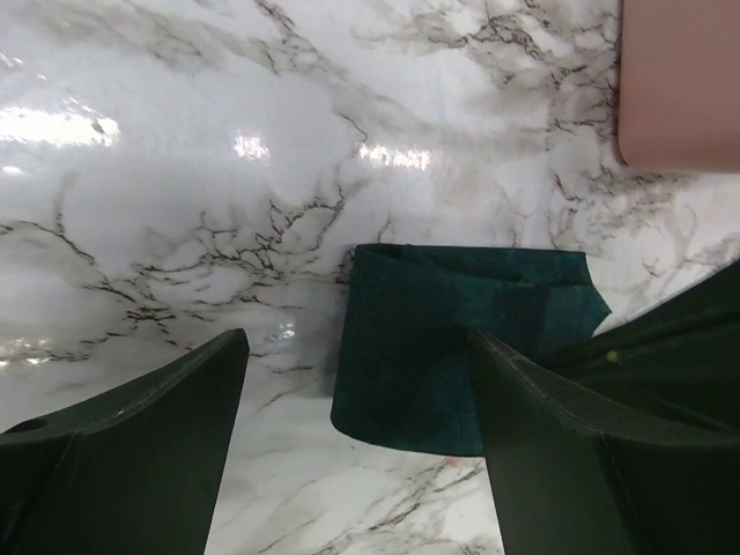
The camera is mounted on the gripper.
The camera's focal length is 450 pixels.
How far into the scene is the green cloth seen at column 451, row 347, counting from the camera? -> About 0.167 m.
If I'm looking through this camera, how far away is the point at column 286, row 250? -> Roughly 0.173 m.
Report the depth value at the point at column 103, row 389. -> Roughly 0.149 m.
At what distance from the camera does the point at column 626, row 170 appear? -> About 0.273 m.
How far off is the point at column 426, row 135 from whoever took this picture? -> The point at column 426, row 135 sits about 0.195 m away.
